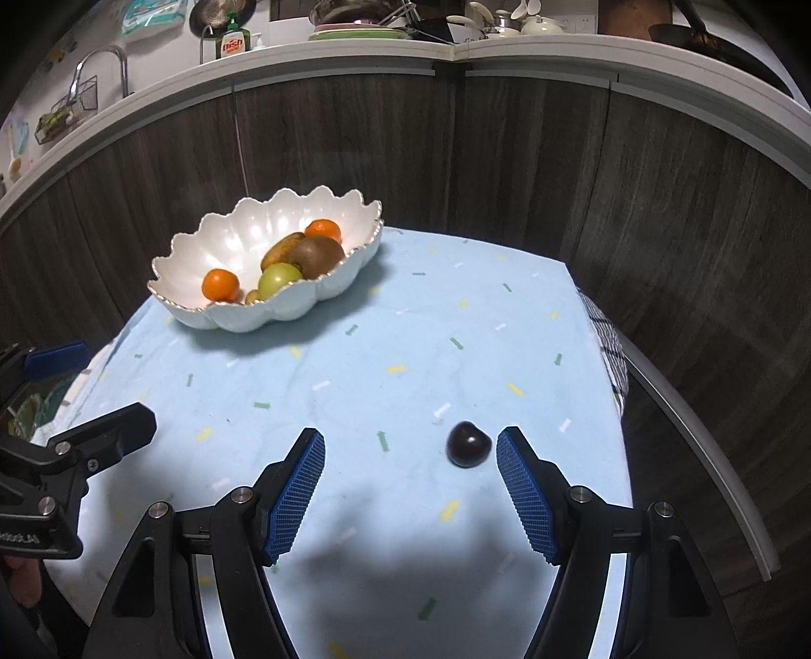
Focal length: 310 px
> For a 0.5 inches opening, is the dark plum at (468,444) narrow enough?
No
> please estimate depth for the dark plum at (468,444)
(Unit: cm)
About 18.4 centimeters
